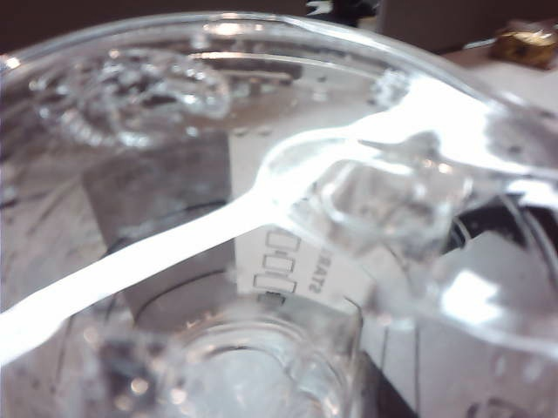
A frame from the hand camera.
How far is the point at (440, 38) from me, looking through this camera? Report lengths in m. Close to 0.924 m.
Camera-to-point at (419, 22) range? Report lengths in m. The depth is 0.851 m.
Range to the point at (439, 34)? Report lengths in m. The camera is 0.913 m from the point at (439, 34).
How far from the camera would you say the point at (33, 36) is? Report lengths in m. 0.445 m from the camera.
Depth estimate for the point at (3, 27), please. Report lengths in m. Approximately 0.424 m.
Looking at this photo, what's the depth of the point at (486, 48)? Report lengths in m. Roughly 1.058 m.
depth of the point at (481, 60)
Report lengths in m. It's about 0.970 m away.
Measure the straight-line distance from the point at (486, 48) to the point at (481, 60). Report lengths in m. About 0.123 m, straight-line.
